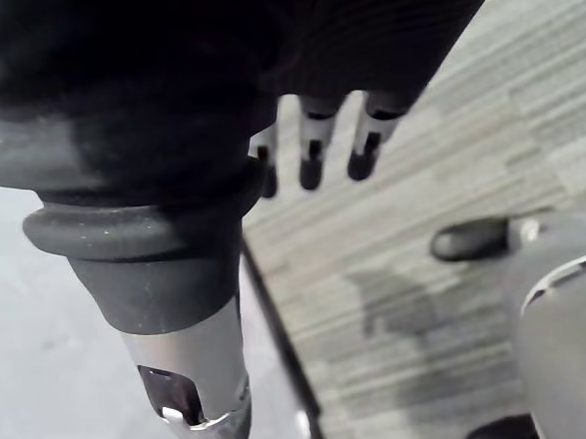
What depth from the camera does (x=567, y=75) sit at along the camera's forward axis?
1.772 feet

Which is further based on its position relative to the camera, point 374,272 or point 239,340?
point 374,272

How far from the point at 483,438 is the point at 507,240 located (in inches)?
13.31

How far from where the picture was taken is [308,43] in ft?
0.251

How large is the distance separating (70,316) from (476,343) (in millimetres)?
625

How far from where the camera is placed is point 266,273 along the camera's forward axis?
2.309 feet

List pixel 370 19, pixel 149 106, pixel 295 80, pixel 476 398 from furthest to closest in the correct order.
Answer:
pixel 476 398 > pixel 295 80 > pixel 370 19 > pixel 149 106

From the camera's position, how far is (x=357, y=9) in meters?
0.069

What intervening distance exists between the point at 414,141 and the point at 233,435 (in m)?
0.626

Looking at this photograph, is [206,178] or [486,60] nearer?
[206,178]

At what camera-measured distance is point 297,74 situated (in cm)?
9.2

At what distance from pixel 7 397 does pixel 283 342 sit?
1.593ft

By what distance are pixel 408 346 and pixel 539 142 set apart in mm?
437

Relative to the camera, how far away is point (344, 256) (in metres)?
0.641

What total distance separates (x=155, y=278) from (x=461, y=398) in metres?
0.664

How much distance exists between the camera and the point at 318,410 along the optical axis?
2.073 ft

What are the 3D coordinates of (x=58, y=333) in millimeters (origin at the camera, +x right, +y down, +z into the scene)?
(-241, 117, 299)

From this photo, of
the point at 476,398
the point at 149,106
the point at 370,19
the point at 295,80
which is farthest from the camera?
the point at 476,398

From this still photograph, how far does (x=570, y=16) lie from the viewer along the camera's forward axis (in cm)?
54.7

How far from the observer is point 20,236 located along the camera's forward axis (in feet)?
1.023

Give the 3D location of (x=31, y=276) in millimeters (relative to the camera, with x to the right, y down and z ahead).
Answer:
(-270, 59, 302)

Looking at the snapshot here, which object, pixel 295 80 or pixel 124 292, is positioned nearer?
pixel 124 292

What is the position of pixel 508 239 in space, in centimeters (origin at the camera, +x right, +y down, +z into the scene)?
(37.4, 3.6, 53.4)
